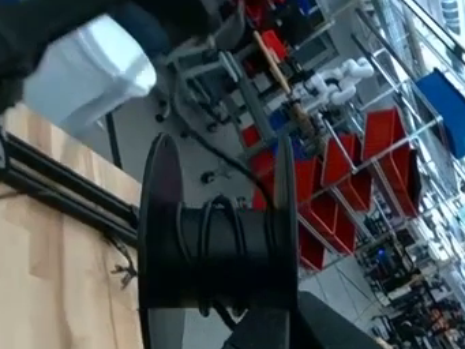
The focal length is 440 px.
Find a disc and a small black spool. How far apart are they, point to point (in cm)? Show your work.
Disc: pixel (161, 322), depth ≈ 12.0 cm
Small black spool: pixel (198, 269), depth ≈ 12.0 cm
Gap across the image ≈ 1.8 cm
Depth gap = 12.0 − 12.0 = 0.0 cm
Straight-line distance = √(gap across the image² + depth gap²) = √(1.8² + 0.0²) = 1.8 cm
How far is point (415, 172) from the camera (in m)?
3.31
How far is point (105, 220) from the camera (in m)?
0.68
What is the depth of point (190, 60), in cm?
343.1
